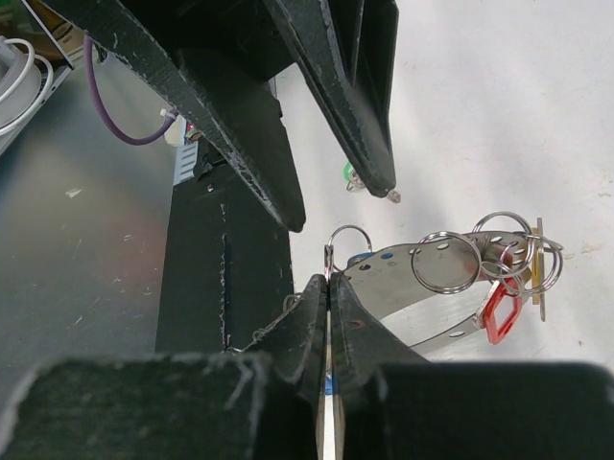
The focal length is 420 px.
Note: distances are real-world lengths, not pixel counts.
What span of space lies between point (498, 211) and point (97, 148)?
49.5 cm

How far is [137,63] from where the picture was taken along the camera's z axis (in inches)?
5.59

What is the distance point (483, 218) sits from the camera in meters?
0.288

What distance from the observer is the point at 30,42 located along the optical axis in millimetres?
668

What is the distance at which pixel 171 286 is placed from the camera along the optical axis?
0.376m

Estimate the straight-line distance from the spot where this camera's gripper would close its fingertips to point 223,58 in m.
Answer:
0.093

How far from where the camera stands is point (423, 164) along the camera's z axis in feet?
1.097

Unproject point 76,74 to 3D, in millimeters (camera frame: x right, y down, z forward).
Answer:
(-369, -250, 687)

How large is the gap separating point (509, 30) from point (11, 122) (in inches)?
26.27

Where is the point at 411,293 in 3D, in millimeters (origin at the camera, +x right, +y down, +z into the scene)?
(39, 24, 152)

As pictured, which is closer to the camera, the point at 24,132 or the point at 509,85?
the point at 509,85

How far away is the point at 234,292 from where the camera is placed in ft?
1.131

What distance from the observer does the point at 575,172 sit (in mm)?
279

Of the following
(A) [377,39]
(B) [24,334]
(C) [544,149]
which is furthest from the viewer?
(B) [24,334]

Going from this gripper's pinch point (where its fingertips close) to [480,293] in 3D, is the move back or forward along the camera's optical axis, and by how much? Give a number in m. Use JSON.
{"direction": "forward", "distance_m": 0.115}

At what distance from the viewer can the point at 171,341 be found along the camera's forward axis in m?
0.345

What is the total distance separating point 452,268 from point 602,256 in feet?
0.550

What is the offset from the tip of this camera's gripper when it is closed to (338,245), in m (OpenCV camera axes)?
(0.017, -0.007, 0.178)

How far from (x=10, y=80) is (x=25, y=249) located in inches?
10.91

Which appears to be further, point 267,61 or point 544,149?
point 544,149

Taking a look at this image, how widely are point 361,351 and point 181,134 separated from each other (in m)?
0.463

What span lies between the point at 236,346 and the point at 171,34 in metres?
0.236

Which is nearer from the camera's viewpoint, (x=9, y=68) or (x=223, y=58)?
(x=223, y=58)

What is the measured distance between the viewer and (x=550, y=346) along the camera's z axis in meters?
0.232

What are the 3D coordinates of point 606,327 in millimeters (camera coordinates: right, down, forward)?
(172, 56, 225)

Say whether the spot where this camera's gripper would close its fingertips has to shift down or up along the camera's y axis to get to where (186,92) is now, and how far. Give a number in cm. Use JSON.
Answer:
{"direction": "up", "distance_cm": 6.6}

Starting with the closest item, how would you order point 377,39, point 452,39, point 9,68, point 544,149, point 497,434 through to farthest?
point 497,434 < point 377,39 < point 544,149 < point 452,39 < point 9,68
